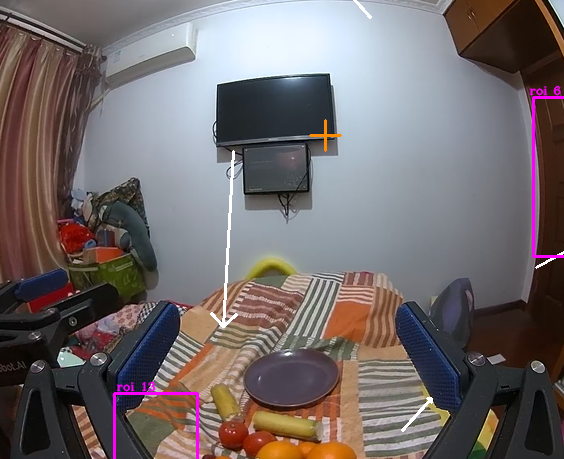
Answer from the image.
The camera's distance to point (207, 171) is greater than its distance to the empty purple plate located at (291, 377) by 113.4 cm.
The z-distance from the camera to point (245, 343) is 58.3 cm.
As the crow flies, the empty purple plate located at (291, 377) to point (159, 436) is 29.2 cm.
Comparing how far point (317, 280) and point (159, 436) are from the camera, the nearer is point (159, 436).
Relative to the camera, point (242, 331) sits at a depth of 66.1 cm.
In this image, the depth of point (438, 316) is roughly 130.9 cm.
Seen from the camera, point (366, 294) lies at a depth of 78.7 cm.
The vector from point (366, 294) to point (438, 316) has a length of 92.8 cm.
